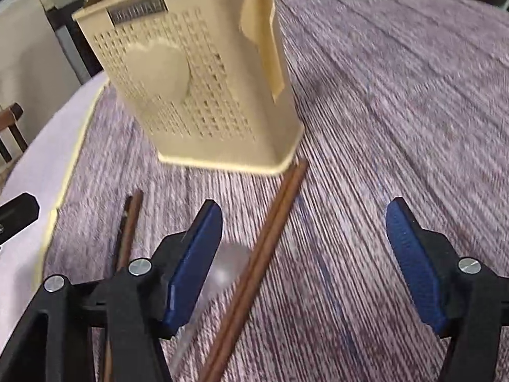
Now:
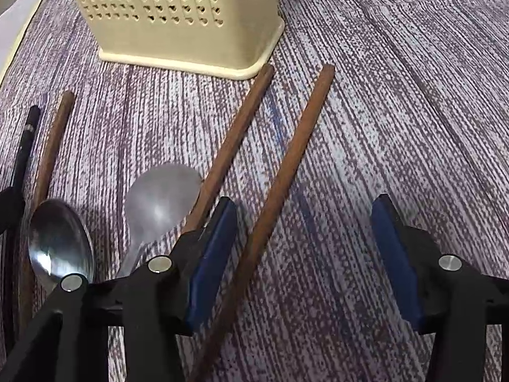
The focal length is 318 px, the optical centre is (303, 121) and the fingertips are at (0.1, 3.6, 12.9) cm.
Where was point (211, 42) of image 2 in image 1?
[247, 149]
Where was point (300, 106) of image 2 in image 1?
[318, 193]
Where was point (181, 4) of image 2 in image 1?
[222, 125]
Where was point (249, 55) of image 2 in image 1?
[278, 156]
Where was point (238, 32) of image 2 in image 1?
[267, 141]
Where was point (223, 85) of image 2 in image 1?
[261, 180]
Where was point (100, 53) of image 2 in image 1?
[159, 157]
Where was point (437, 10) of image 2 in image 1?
[429, 91]
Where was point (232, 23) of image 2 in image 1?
[261, 136]
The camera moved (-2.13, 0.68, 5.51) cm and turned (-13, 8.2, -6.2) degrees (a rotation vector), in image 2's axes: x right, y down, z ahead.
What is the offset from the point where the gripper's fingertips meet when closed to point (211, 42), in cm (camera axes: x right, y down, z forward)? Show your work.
Same point in image 1: (247, 149)
Lens distortion: too large to triangulate
Depth by eye: about 15.9 cm
Right of the camera: about -4.9 cm
Down from the camera: about -4.2 cm
From the fingertips = (right, down, depth) - fingertips = (-4.9, -4.2, 15.9) - (0.1, 3.6, 12.9) = (-5.0, -7.8, 3.0) cm
Between the fingers? no
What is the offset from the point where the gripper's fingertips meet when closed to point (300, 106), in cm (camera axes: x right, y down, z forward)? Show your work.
Same point in image 1: (318, 193)
Lens distortion: small
Without the rotation = (318, 193) rotated by (13, -8.2, 6.2) degrees = (269, 119)
Shift in x = 269 - 300 = -31 px
Pixels from centre = 269 - 303 = -34 px
Depth = (focal length * move right - pixels from centre * move ahead) / shift = (318 * (-2.13) - (-34) * 5.51) / (-31) = (-677.34 - (-187.34)) / (-31) = -490 / (-31) = 15.8 cm
Right of the camera = (x - centre x) * depth / focal length = (300 - 303) * 15.8 / 318 = -0.1 cm
Down from the camera = (y - centre y) * depth / focal length = (106 - 121) * 15.8 / 318 = -0.7 cm
From the fingertips = (right, down, depth) - fingertips = (-0.1, -0.7, 15.8) - (0.1, 3.6, 12.9) = (-0.2, -4.3, 2.9) cm
Between the fingers? no
